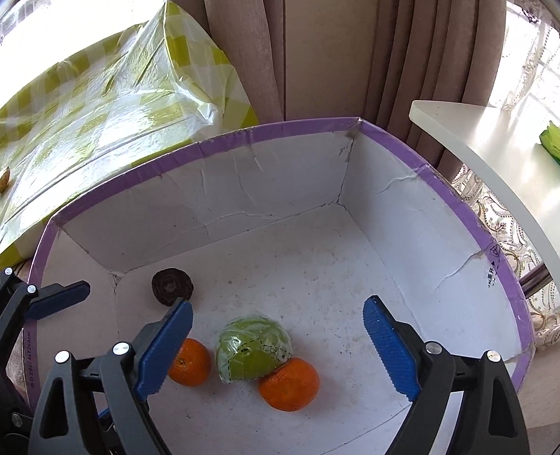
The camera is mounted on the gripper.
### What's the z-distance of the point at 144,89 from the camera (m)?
0.299 meters

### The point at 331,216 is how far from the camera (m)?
0.268 meters

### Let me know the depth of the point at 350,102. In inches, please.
25.6 inches

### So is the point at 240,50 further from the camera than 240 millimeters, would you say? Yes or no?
Yes

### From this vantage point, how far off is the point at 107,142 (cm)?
19.9 centimeters

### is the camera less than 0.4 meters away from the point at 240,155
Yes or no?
Yes

